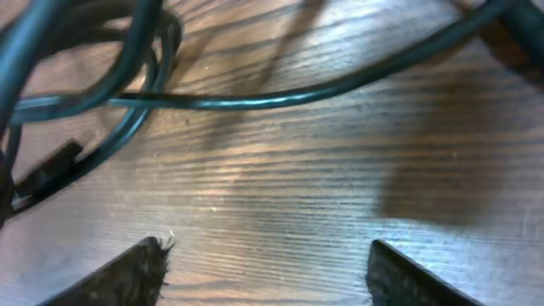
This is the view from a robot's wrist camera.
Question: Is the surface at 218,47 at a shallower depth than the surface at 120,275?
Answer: no

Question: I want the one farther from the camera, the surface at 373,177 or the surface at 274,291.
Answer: the surface at 274,291

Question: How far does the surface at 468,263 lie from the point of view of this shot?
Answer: 4.0 in

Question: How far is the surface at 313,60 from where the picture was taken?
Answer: 4.0 in

